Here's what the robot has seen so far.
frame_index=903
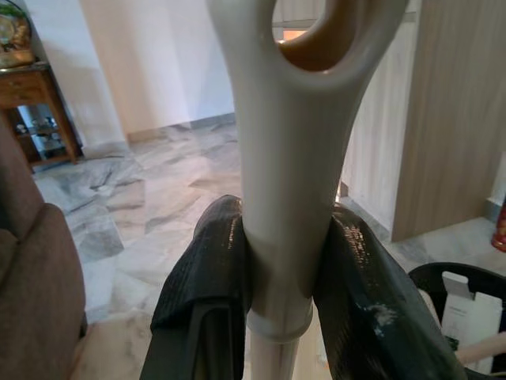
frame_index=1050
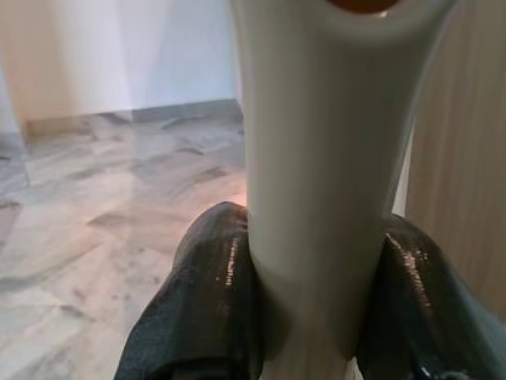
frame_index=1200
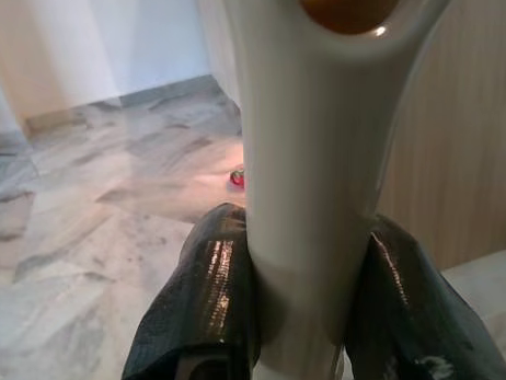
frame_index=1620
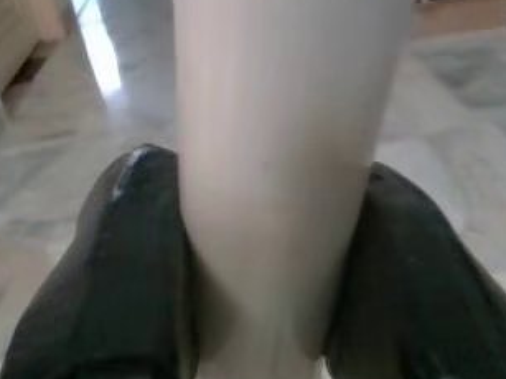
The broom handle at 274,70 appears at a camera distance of 60 millimetres.
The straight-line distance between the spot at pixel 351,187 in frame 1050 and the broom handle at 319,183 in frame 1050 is 4 millimetres.
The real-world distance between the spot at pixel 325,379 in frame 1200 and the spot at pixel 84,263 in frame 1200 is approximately 1359 millimetres.
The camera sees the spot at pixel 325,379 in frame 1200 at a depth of 96 millimetres.
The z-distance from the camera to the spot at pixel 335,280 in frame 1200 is 72 millimetres.
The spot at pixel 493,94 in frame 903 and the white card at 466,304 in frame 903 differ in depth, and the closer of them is the white card at 466,304 in frame 903.
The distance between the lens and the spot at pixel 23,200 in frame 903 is 833 millimetres.
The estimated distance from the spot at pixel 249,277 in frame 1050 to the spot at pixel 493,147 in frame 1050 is 843 millimetres.
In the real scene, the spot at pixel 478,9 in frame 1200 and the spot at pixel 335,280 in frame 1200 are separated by 893 millimetres, point to point.
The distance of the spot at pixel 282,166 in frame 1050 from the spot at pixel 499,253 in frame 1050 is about 966 millimetres.
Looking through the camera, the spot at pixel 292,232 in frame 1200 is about 65 millimetres away.
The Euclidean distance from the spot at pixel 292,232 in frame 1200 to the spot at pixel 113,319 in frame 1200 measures 1164 millimetres.
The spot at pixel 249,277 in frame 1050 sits 73 millimetres from the camera.
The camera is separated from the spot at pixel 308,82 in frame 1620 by 61 millimetres.
